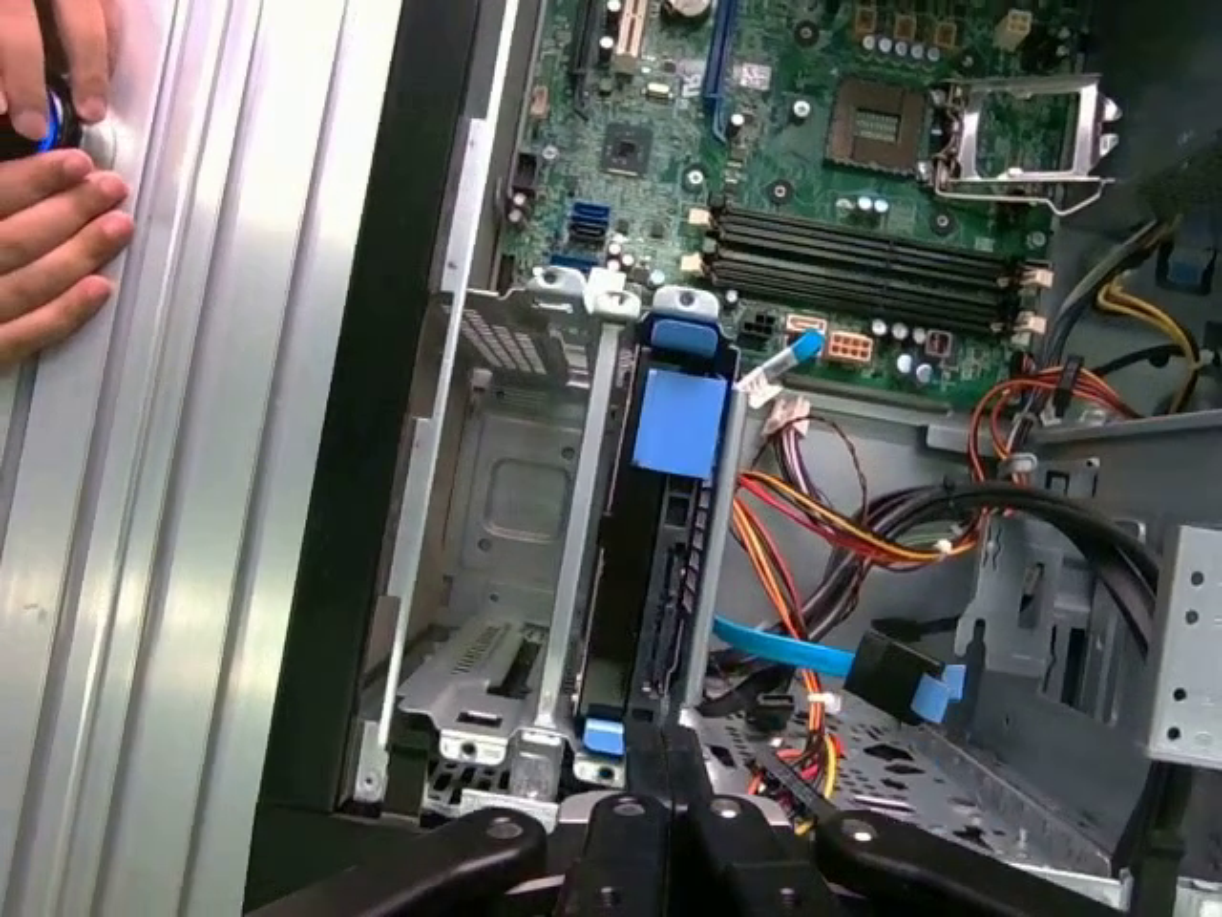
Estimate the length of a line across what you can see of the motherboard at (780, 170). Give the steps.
Actual size: about 24.3 cm
Endpoints: (521, 135), (1053, 208)
Apparent size = sqrt((1053 - 521)^2 + (208 - 135)^2) = 537 px
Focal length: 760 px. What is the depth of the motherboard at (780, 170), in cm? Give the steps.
Depth = focal length * actual size / apparent size = 760 * 24.3 / 537 = 34.4 cm
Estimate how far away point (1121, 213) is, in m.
0.33
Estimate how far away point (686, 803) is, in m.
0.12
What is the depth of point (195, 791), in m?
0.35
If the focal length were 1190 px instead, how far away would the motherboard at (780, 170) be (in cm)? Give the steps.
Depth = focal length * actual size / apparent size = 1190 * 24.3 / 537 = 53.8 cm
